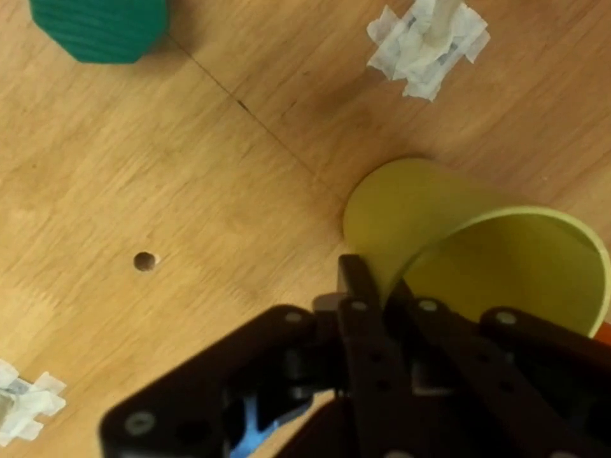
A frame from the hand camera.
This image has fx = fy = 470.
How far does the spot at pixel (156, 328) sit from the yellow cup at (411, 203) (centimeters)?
13.4
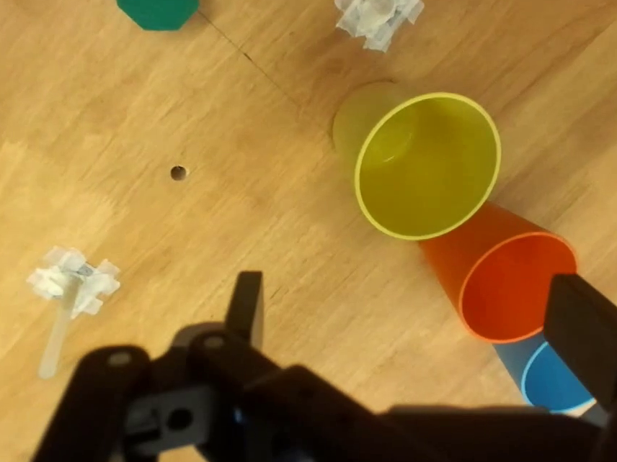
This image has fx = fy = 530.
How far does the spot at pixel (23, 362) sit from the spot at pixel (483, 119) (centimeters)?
32.9
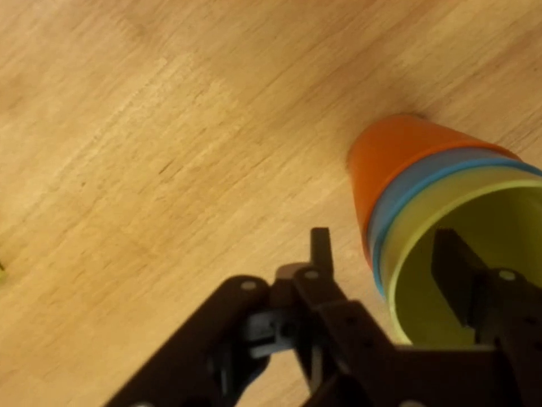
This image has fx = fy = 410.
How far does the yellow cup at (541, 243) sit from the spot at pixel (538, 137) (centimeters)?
10.9
